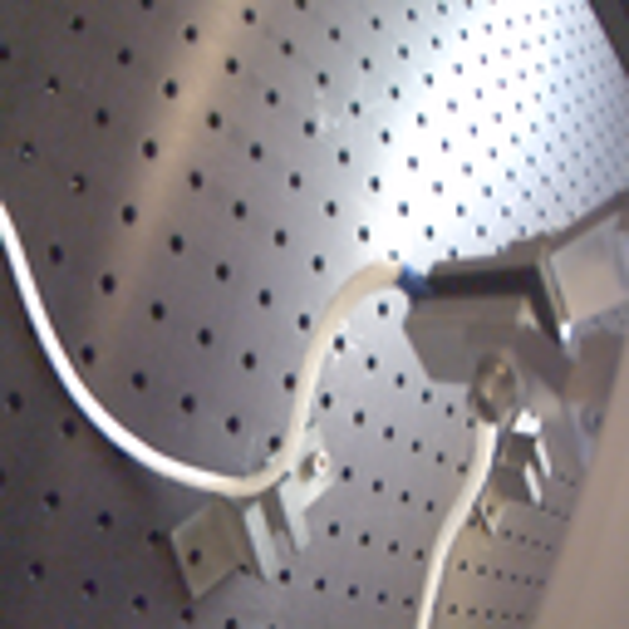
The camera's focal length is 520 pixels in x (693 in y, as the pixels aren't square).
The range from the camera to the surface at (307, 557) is 27 centimeters.
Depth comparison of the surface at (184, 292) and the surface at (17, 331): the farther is the surface at (184, 292).
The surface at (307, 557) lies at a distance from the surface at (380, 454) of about 7 centimeters.
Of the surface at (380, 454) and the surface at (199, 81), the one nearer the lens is the surface at (199, 81).
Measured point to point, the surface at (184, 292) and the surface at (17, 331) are 8 centimeters apart.
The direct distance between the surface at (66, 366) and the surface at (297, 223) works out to 13 centimeters.
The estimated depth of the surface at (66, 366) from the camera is 19 centimeters.
